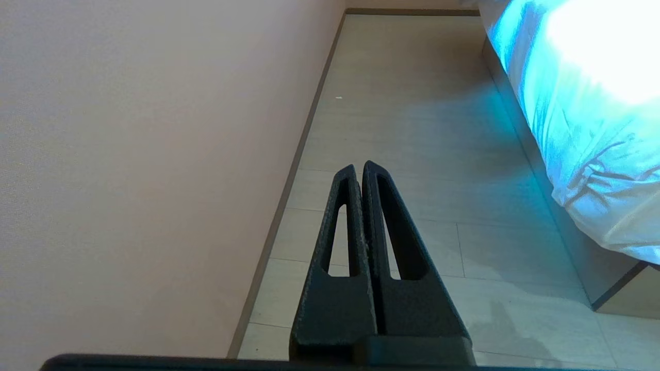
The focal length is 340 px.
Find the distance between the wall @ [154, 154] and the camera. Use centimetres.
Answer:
45.6
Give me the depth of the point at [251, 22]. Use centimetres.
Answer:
75.5
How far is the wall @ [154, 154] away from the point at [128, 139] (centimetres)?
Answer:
5.2
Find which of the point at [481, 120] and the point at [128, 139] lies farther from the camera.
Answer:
point at [481, 120]
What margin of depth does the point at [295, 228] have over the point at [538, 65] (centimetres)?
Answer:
20.4
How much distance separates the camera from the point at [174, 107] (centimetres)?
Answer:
49.4
